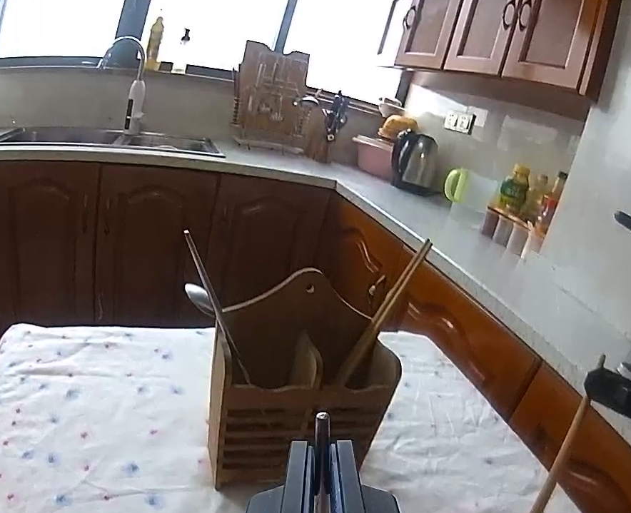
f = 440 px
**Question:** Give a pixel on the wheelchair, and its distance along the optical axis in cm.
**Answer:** I can't see the wheelchair here.

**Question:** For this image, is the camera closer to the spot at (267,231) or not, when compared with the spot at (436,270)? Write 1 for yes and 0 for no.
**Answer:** 0

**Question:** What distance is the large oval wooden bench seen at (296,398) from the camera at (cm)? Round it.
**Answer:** This photo doesn't show any large oval wooden bench.

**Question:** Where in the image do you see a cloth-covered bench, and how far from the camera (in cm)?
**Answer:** (86,426), 35 centimeters

